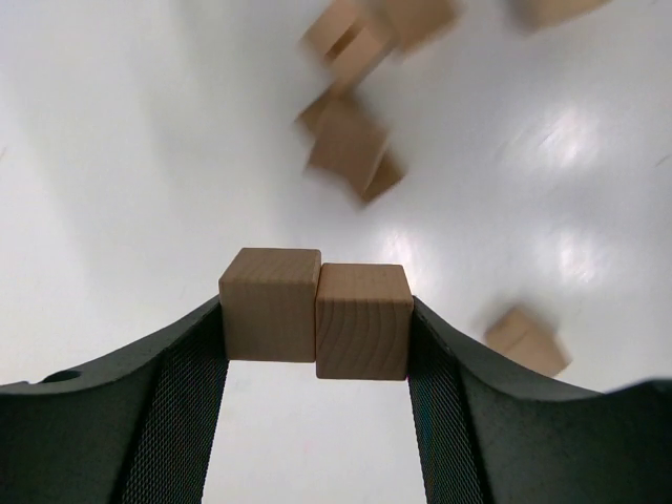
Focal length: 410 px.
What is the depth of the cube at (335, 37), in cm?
18.2
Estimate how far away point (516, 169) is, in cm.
21.3
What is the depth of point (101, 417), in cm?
6.5
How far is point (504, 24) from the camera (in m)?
0.191
